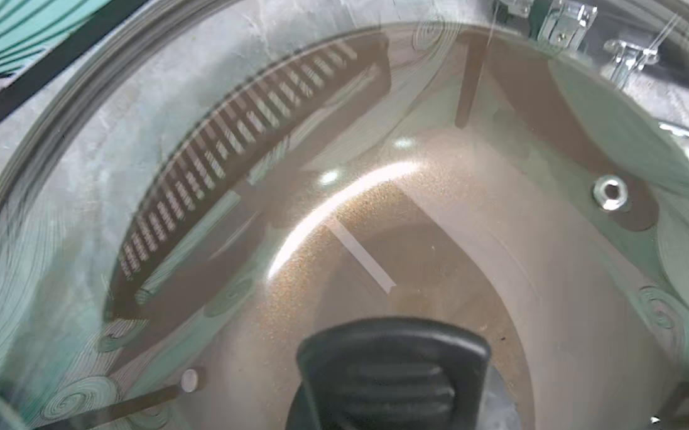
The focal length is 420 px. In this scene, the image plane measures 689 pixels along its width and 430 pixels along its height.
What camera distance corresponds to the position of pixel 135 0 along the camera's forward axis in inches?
15.00

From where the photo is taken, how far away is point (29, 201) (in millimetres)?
163

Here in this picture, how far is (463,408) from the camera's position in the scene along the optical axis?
3.03 inches

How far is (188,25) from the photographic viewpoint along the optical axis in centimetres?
16.4

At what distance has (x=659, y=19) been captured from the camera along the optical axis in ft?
0.438

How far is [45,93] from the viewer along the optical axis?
36.6 centimetres

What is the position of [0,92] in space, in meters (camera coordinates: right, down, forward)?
(-0.271, -0.090, 0.385)

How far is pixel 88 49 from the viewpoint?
0.376 metres

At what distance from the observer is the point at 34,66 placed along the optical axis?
1.269ft

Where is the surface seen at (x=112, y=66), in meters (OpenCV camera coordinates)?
(-0.079, -0.048, 0.162)
